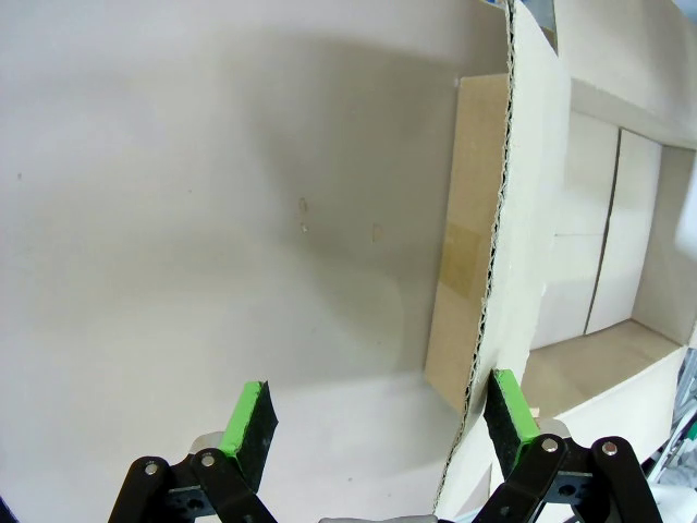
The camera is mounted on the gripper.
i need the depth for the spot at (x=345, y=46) around 22.7 cm
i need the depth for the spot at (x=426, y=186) around 27.8 cm
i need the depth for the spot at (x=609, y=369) around 32.9 cm
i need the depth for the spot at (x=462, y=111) around 25.9 cm
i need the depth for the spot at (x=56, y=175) around 19.0 cm
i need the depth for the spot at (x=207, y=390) around 27.0 cm
